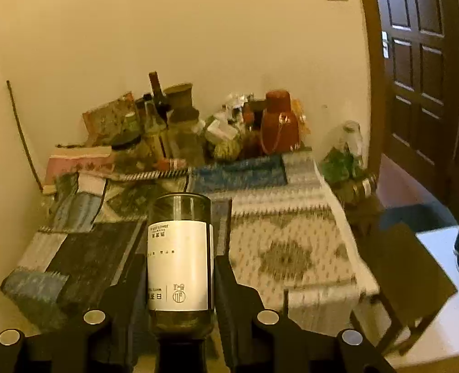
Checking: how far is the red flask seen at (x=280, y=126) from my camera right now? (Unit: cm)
66.5 centimeters.

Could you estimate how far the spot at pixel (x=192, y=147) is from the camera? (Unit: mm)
783 millimeters.

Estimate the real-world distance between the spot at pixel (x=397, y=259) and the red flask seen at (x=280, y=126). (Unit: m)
0.532 meters.

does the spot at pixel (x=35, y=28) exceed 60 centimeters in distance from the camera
Yes.

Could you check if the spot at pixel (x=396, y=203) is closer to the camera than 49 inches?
No.

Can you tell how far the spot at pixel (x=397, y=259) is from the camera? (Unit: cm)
71.7 centimeters.

